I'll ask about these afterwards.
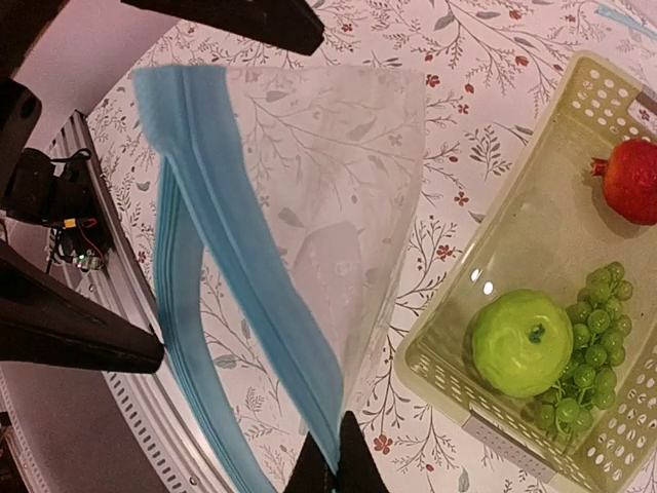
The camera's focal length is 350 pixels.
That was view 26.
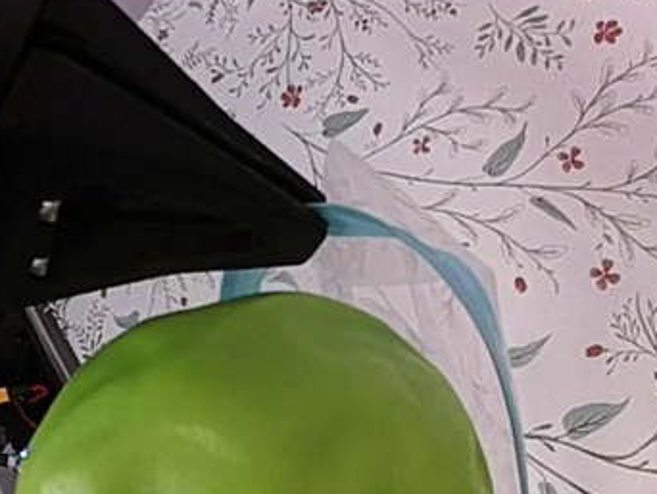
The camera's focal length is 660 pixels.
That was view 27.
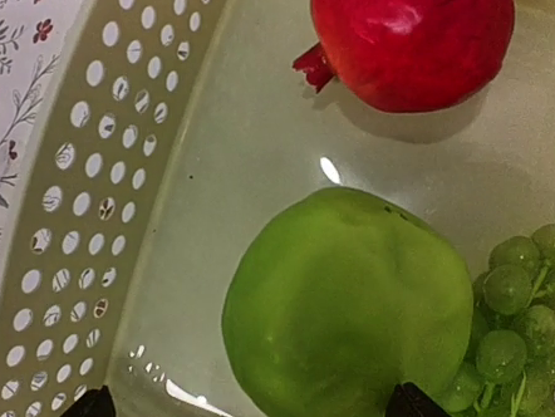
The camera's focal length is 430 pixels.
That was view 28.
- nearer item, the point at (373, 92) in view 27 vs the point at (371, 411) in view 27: the point at (371, 411) in view 27
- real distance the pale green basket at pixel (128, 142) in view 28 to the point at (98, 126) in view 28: 2 cm
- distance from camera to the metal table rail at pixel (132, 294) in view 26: 37 cm
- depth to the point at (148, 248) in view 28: 20 cm
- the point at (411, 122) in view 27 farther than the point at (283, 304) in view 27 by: 28 cm
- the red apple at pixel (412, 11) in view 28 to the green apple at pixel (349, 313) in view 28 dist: 8 cm
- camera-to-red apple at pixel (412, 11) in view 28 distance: 11 cm
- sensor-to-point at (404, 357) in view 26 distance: 20 cm
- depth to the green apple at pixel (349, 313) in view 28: 10 cm
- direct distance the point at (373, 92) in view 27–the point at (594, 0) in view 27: 15 cm
